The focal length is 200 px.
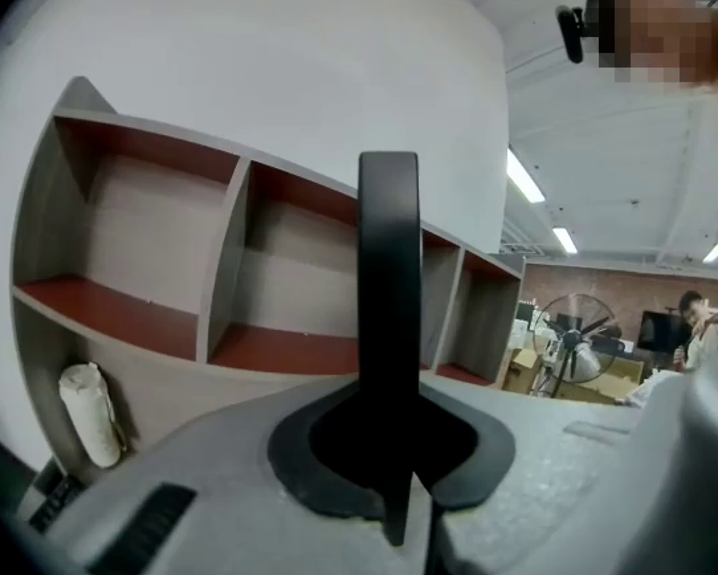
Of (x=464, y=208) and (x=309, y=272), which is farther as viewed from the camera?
(x=464, y=208)

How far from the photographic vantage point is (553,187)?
171.3 centimetres

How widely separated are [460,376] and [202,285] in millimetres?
551

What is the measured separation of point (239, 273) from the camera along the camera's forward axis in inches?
11.45

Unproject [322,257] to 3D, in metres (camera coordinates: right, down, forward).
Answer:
(-0.062, -0.050, 0.338)

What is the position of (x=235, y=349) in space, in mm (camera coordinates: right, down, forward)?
(-150, 75, 224)

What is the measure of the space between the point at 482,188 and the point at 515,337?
1.79 meters

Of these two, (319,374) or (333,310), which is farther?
(333,310)

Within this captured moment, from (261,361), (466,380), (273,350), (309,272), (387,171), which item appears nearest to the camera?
(387,171)

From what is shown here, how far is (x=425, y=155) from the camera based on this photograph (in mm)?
383

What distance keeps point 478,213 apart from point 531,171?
244.0cm

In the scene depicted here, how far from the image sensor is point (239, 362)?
0.20 metres

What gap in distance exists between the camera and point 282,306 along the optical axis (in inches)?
12.79

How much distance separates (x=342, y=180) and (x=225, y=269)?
0.772 ft

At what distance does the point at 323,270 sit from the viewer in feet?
1.12

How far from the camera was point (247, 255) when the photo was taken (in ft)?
0.96

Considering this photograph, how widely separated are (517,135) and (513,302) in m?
2.18

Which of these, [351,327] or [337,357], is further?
[351,327]

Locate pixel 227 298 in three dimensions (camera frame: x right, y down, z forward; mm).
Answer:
(-170, 16, 239)

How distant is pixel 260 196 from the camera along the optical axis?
0.28 m

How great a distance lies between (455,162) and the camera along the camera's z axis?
0.42 m

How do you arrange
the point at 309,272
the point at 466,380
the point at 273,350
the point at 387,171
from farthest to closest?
the point at 466,380, the point at 309,272, the point at 273,350, the point at 387,171

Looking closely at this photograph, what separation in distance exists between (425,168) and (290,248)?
33.7 centimetres
